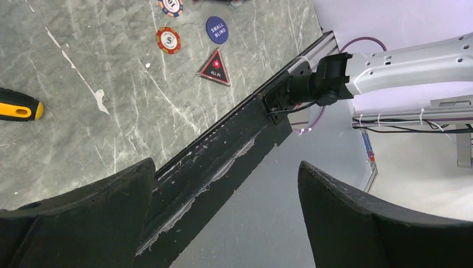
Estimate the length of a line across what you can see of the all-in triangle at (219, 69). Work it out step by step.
Physical size ≈ 4.9 cm
Edge pixels: (207, 60), (228, 77)
Apparent size = √((228 - 207)² + (77 - 60)²) = 27 px
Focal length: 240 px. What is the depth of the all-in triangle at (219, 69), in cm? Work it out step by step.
Depth = focal length × physical size / apparent size = 240 × 4.9 / 27 = 43.6 cm
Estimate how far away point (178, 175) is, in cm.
37.5
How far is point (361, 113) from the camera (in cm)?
78.9
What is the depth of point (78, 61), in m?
0.289
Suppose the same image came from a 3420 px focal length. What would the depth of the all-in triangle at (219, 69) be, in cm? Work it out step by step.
Depth = focal length × physical size / apparent size = 3420 × 4.9 / 27 = 620.7 cm
